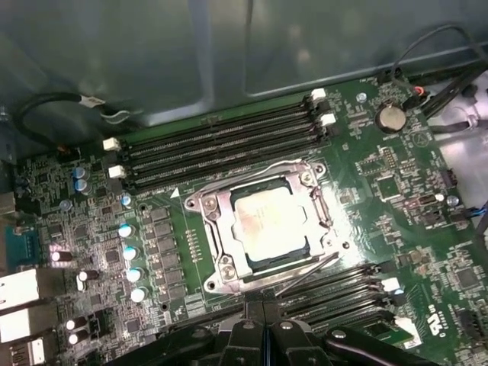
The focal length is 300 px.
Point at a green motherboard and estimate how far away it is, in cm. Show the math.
Pixel: (407, 274)
Edge pixels: (35, 221), (470, 221)
Span in pixels = 470 - 35 = 435 px
Real span ≈ 30.2 cm
Depth = focal length * real span / span in pixels = 300 * 30.2 / 435 = 20.8 cm
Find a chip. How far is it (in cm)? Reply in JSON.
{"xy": [467, 276], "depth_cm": 20.5}
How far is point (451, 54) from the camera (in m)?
0.243
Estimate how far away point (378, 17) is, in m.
0.176
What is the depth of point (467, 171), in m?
0.239
